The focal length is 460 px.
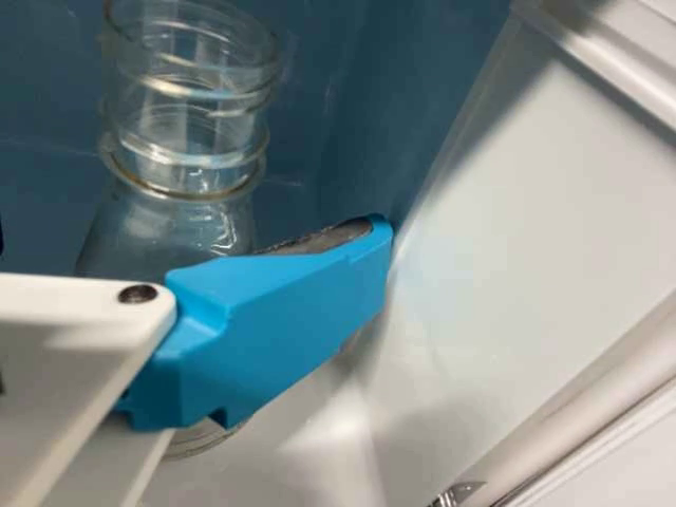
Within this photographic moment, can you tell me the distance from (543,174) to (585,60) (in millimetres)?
24

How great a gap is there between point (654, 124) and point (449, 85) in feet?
0.223

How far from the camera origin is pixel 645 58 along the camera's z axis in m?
0.083

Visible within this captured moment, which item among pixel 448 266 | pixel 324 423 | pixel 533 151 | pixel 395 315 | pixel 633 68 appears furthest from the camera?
pixel 324 423

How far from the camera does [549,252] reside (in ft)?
0.330

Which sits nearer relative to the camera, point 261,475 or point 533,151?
point 533,151

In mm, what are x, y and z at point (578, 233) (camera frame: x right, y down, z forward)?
(50, -4, 94)

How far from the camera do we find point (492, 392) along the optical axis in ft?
0.378

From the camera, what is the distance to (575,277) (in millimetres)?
95

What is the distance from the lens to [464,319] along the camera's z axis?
0.125 m

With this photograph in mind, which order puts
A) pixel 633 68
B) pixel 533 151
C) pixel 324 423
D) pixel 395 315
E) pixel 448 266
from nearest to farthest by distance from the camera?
pixel 633 68, pixel 533 151, pixel 448 266, pixel 395 315, pixel 324 423

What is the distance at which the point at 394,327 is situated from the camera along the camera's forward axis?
0.157m

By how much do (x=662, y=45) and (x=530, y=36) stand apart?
1.32 inches

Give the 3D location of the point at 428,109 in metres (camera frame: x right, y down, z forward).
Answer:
(0.031, -0.047, 0.151)

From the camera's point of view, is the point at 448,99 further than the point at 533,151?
Yes

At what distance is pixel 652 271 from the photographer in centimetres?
8.1

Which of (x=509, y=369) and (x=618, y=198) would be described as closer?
(x=618, y=198)

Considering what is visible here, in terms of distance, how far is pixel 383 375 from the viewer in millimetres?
164

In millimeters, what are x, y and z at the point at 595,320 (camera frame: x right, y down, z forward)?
(51, 13, 91)

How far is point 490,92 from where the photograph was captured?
12.0 centimetres

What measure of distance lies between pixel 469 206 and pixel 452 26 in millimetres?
57

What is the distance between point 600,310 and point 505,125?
5.0cm

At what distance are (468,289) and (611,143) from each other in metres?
0.050
